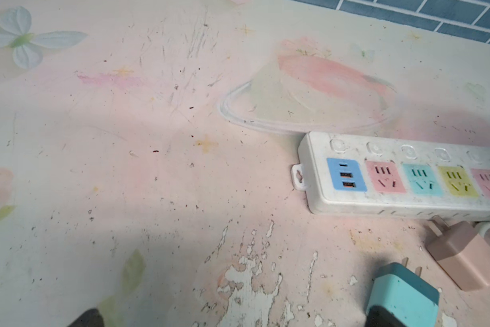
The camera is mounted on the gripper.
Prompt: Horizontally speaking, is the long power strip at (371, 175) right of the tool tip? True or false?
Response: True

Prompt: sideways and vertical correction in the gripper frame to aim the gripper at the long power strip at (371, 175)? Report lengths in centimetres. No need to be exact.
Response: 14 centimeters right; 5 centimeters down

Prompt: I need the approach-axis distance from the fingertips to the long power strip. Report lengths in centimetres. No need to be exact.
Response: 17 centimeters

